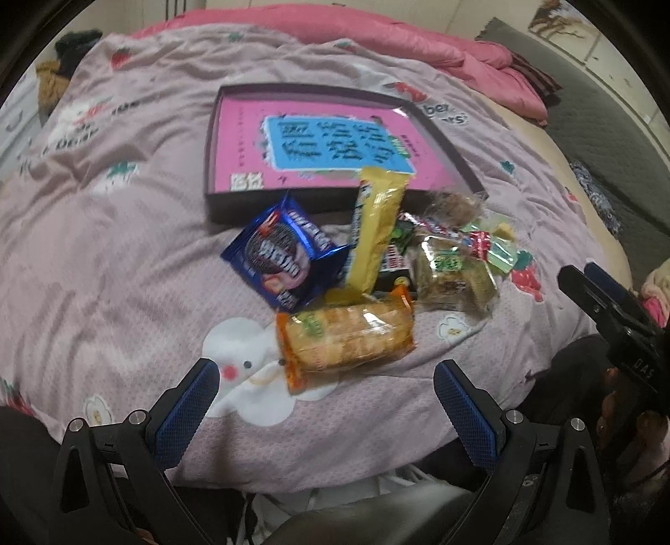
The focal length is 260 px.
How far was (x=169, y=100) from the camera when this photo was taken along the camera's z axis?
242mm

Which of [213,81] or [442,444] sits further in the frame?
[213,81]

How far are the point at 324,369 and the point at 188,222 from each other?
0.15 m

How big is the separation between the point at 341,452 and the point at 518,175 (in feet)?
1.70

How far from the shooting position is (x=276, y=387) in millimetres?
153

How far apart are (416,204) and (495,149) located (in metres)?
0.30

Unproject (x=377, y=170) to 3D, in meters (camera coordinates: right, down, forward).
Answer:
(0.039, -0.096, 0.195)

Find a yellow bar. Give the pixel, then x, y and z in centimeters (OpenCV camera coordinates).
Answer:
(374, 235), at (3.1, -3.6, 17.7)

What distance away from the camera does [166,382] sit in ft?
0.43

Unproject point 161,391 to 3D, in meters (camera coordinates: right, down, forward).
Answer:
(-0.107, 0.066, 0.130)

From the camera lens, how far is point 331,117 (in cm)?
29.5

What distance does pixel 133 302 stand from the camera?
145mm

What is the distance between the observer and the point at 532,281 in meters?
0.24

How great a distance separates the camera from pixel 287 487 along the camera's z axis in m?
0.14

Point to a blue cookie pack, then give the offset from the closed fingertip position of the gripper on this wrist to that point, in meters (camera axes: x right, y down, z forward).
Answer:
(281, 256), offset (-0.031, -0.055, 0.031)

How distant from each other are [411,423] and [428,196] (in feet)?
0.67

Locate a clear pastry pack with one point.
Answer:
(453,271)

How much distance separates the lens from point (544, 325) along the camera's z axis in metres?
0.22

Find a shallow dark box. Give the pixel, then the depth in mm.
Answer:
(217, 139), 228 mm

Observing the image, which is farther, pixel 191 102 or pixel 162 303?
pixel 191 102

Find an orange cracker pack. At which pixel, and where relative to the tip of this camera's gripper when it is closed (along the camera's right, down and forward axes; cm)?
[345,333], offset (0.9, -0.7, 2.4)

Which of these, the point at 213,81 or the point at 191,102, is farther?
the point at 213,81
